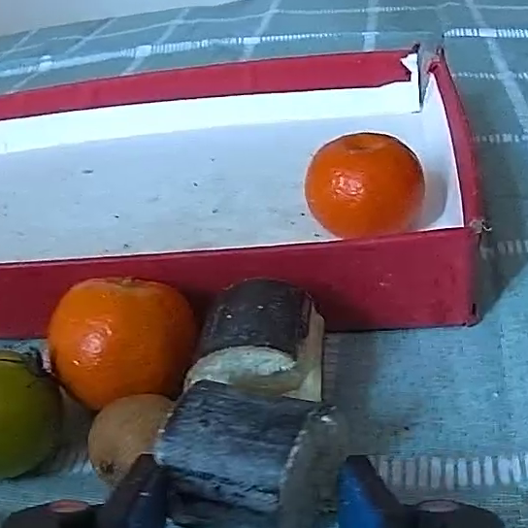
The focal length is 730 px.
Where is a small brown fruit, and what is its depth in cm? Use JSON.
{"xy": [126, 425], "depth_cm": 17.2}
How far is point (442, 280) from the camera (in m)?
0.210
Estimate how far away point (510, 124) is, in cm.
34.6
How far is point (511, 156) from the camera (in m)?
0.315
